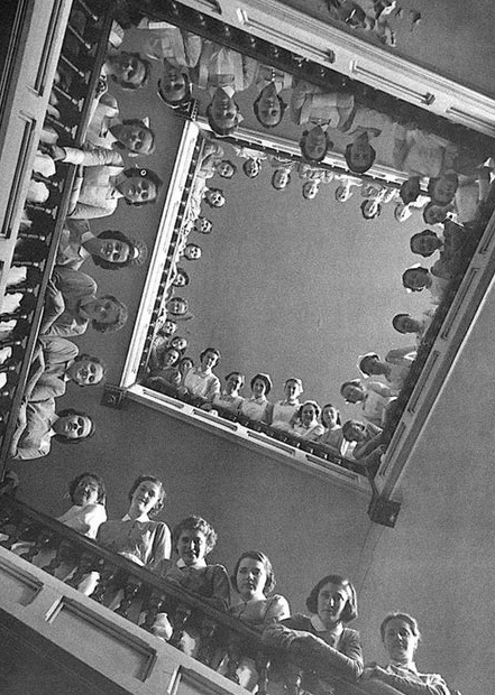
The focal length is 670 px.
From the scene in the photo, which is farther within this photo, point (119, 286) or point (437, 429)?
point (119, 286)

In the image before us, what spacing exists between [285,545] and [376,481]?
1.48 meters

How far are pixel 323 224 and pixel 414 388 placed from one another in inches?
274

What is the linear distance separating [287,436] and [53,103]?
5.39 meters

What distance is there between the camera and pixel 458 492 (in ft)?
23.6

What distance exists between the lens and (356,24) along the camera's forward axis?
4.81 metres

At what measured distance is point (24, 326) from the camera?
589 cm

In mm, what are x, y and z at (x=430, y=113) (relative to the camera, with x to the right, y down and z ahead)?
(1587, -2030, 5798)

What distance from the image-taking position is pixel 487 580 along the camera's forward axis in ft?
22.4

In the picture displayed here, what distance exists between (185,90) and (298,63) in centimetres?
186

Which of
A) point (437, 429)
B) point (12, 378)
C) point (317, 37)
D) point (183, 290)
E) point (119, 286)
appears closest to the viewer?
point (317, 37)

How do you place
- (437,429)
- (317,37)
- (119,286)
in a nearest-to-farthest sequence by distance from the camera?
(317,37) → (437,429) → (119,286)

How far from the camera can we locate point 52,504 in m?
9.78

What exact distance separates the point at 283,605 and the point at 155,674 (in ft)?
4.47

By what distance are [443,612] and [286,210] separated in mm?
8754

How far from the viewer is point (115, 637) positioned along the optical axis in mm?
4211

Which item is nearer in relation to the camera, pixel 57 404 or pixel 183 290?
pixel 57 404

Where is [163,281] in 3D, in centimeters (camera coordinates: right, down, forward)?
(-126, -98, 1006)

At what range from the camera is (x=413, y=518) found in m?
7.62

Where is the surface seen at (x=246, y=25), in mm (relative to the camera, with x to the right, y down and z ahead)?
(-9, -2526, 5246)

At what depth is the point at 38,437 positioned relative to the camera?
6.46 meters

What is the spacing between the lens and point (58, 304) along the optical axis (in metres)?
6.20

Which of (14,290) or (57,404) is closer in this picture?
(14,290)
